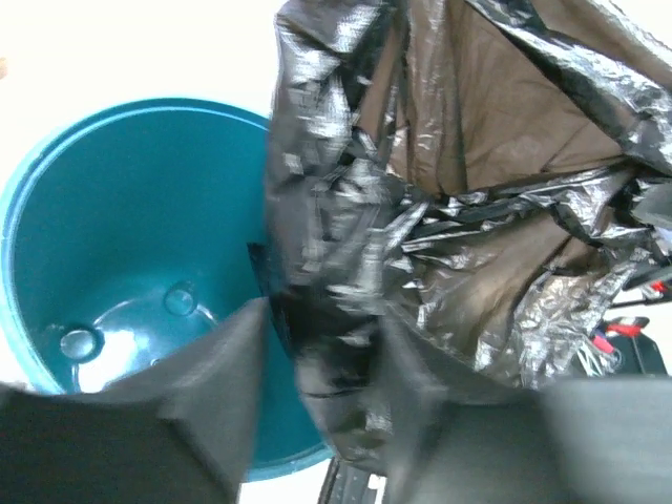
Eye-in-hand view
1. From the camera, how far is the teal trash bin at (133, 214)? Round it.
Approximately 14 inches
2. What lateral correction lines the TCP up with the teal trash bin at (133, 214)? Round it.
7 inches left
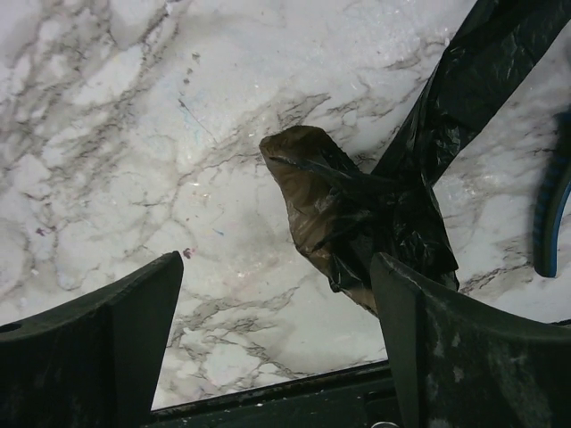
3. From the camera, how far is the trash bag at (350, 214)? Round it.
Approximately 9 inches
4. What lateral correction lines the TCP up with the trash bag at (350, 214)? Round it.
2 inches right
